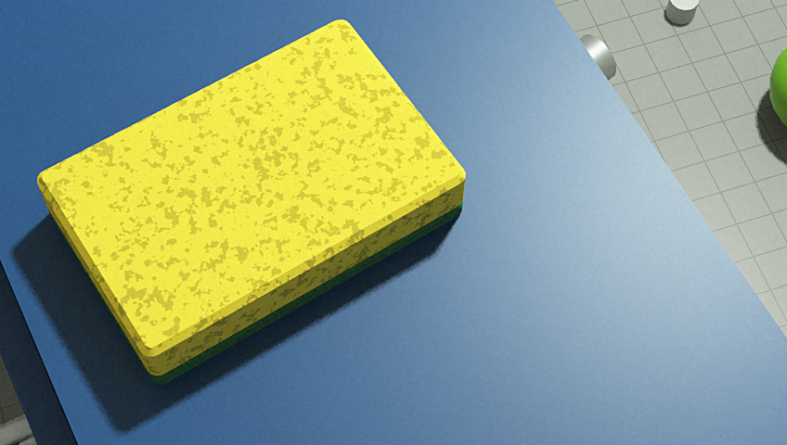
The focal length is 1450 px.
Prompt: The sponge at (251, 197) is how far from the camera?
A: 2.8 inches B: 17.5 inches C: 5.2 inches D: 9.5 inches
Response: B

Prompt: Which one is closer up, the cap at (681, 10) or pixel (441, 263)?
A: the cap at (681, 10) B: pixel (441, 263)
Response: B

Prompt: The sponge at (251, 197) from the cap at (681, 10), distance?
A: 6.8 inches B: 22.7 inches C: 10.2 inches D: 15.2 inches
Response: B

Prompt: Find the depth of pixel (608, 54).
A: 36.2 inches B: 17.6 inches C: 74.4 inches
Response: A

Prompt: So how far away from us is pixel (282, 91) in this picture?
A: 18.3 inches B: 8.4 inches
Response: A

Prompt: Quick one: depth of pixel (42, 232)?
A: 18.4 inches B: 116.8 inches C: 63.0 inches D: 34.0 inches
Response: A

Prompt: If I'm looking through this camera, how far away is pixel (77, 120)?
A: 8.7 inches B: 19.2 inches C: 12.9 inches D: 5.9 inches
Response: B

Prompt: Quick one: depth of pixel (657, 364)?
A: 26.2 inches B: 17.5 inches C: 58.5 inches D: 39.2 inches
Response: B

